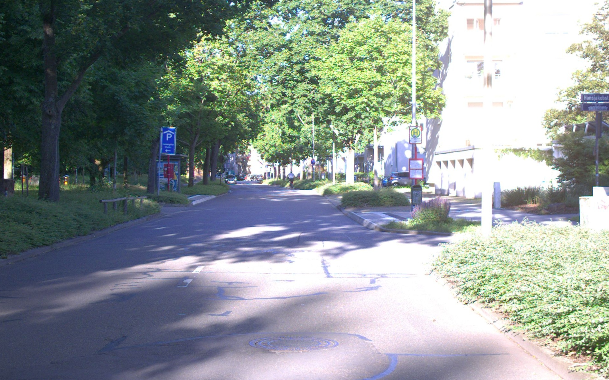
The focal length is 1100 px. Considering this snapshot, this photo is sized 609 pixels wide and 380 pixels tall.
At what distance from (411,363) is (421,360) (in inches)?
5.1

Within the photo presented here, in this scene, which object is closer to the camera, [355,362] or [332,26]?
[355,362]

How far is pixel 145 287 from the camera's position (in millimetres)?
14599

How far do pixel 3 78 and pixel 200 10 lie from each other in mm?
10878

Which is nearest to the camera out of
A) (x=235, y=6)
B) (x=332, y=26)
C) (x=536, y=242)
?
(x=536, y=242)

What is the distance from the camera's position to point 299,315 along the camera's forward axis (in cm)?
1175

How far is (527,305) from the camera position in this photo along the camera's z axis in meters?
10.3

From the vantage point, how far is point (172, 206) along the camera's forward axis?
42.8 metres

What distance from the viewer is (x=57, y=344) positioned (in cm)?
988

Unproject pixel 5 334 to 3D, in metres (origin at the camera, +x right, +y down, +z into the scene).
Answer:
(-2.85, 1.37, 10.53)

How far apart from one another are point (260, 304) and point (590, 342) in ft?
17.7

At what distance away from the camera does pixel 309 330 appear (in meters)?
10.6

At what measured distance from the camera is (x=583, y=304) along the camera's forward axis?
8.80 m

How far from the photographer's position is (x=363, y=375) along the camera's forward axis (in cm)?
830

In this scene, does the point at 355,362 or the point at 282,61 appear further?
the point at 282,61

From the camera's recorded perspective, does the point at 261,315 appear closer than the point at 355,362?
No

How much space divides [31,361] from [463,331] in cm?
407

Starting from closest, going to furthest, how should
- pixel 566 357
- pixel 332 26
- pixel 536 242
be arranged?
pixel 566 357 < pixel 536 242 < pixel 332 26

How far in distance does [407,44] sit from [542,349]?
38.2m

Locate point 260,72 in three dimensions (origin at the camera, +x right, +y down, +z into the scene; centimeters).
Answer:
(-292, -784, 7377)

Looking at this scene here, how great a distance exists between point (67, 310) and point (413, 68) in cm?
3423

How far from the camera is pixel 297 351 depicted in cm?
925

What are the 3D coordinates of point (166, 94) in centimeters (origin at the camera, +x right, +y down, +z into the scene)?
(-525, -362, 4193)
